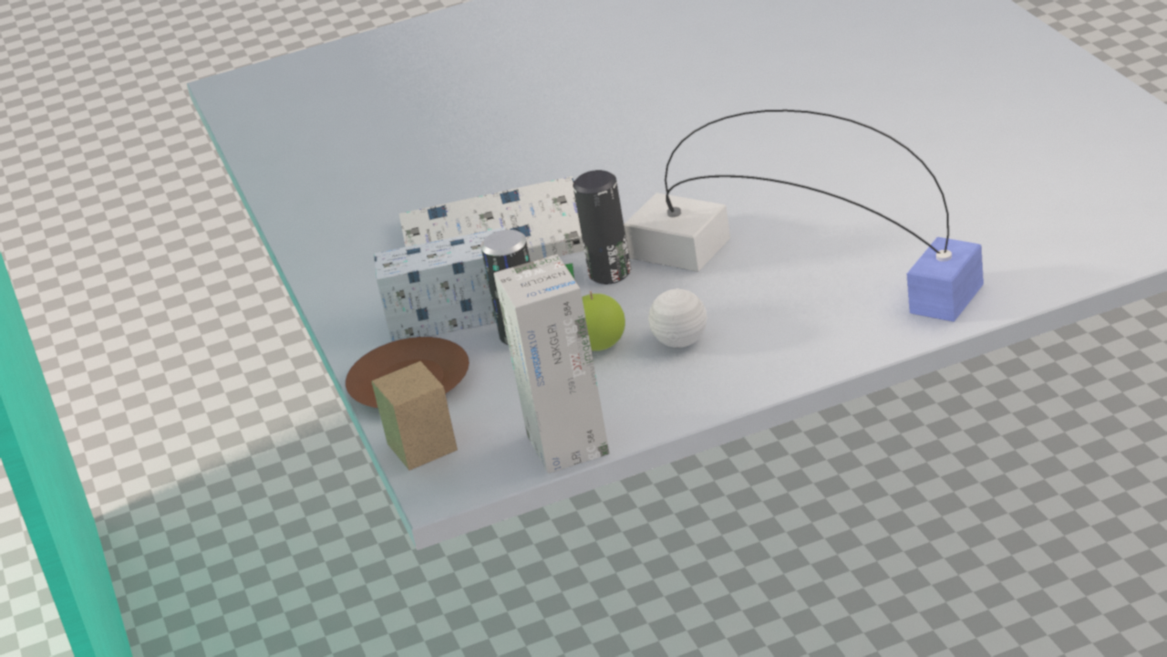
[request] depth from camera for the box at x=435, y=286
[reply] Roughly 2.49 m.
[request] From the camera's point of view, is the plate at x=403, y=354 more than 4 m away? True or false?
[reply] False.
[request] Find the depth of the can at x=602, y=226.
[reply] Roughly 2.51 m.
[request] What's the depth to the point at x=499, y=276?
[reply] Roughly 2.20 m.
